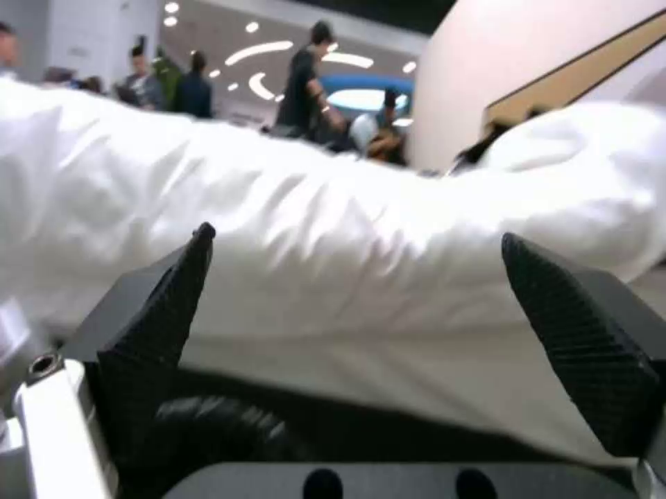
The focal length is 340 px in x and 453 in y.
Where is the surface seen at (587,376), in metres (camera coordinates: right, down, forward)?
(0.063, 0.024, 0.083)

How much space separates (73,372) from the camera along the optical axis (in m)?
0.069

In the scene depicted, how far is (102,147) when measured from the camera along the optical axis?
364 mm

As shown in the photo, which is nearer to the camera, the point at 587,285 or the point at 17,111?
the point at 587,285

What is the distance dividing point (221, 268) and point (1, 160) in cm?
24.8

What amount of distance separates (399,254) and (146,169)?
286mm

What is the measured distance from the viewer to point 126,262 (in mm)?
351

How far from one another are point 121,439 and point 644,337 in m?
0.118

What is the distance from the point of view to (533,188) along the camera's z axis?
42.0cm

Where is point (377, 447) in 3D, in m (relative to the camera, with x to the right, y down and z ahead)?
(0.059, 0.197, 0.443)

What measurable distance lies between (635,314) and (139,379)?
0.391 ft

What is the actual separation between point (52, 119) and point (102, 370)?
420 millimetres

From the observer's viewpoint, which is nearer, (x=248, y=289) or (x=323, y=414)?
(x=248, y=289)

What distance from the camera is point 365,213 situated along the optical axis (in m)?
0.389

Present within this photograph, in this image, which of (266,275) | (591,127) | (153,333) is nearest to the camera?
(153,333)

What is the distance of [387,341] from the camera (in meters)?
0.394

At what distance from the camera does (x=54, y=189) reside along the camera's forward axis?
349mm

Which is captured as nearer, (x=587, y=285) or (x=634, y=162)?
(x=587, y=285)

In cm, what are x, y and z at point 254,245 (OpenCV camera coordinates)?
(-8.5, -0.3, 36.2)

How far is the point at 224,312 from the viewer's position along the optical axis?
367mm

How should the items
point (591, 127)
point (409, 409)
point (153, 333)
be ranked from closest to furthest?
1. point (153, 333)
2. point (409, 409)
3. point (591, 127)

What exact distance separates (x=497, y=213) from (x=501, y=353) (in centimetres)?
12.9

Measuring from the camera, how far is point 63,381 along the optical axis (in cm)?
6.7
